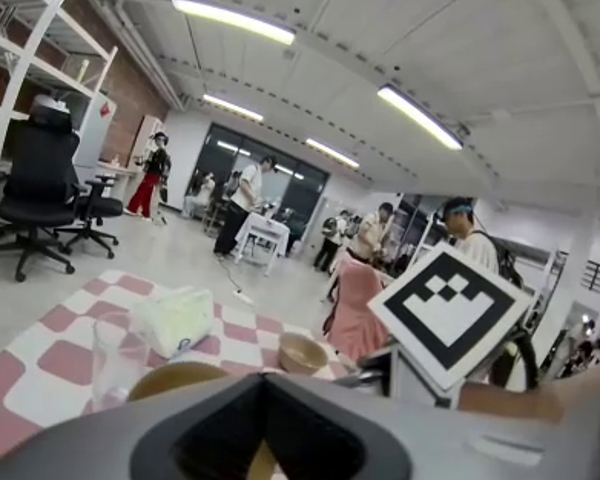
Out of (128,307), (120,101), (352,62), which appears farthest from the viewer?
(120,101)

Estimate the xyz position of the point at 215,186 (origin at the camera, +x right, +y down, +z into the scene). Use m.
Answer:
(-1.899, -1.270, 5.012)

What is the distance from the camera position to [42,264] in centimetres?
103.7

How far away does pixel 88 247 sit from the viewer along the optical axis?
5.264ft

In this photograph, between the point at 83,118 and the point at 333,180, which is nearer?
the point at 83,118

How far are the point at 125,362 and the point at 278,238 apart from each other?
3174 millimetres

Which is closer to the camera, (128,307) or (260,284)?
(128,307)

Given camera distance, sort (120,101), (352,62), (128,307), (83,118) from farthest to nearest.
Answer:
(120,101), (352,62), (83,118), (128,307)

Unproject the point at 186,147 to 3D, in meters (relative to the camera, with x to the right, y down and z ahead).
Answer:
(-2.556, -2.212, 4.795)

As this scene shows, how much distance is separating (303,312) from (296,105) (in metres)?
3.54

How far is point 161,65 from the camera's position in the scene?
319.0 centimetres

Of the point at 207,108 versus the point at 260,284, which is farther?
the point at 207,108

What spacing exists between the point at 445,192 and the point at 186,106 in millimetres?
5909

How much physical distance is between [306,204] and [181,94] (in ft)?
12.74

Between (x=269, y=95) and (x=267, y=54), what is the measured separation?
3.783 feet

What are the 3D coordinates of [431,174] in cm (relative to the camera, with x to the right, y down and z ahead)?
(259.5, -130.3, 431.9)

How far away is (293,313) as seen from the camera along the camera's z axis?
2415mm

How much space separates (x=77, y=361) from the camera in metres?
0.20

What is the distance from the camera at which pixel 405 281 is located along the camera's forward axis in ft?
0.44

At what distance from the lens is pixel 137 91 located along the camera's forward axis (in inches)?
123.06

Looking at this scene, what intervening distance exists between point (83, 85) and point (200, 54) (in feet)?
6.80

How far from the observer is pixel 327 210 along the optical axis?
17.231 feet

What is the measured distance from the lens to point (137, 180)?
3.55 m
